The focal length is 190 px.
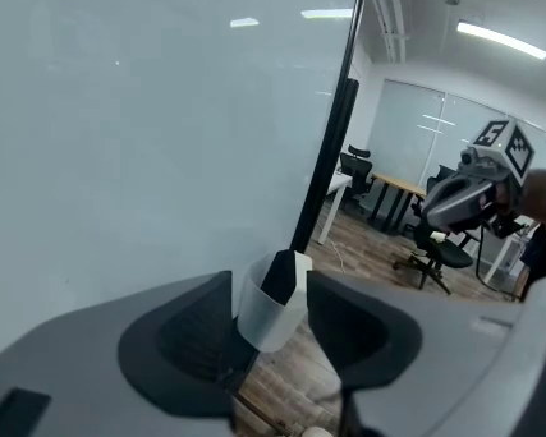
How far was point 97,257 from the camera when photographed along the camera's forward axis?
0.075m

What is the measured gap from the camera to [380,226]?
9.485ft

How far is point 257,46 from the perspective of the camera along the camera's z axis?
8.3 cm

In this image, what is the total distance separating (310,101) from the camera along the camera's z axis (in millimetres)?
154

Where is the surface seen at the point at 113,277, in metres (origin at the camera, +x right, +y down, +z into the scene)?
(-0.085, 0.036, 0.087)

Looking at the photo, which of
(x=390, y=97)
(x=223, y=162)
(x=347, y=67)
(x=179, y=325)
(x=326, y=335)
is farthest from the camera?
(x=390, y=97)

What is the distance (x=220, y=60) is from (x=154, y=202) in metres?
0.080

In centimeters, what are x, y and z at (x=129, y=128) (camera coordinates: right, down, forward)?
(-5.8, -3.4, 6.1)

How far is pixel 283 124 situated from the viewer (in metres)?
0.139

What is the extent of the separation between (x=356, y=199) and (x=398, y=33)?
273.8cm

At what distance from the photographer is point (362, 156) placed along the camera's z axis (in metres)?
2.741

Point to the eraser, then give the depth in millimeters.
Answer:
(267, 311), 188 millimeters

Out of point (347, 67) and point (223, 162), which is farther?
point (347, 67)

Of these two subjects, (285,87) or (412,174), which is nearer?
(285,87)

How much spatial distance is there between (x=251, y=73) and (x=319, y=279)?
0.394 feet

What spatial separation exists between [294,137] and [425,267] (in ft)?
7.763

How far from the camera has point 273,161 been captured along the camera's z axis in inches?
6.02

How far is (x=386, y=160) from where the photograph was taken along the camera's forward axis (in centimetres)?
303.4
